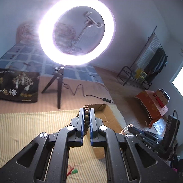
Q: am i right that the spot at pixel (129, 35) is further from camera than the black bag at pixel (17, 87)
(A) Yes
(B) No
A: (A)
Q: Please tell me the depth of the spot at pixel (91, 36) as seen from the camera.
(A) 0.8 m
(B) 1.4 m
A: (B)
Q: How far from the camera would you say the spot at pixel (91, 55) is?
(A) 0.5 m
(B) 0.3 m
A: (B)
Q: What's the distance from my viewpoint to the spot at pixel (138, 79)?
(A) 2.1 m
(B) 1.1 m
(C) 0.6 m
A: (A)
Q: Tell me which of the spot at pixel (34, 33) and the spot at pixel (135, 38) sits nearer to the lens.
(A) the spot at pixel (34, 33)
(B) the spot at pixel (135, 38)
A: (A)
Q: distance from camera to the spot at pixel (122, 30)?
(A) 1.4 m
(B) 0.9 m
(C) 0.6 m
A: (A)
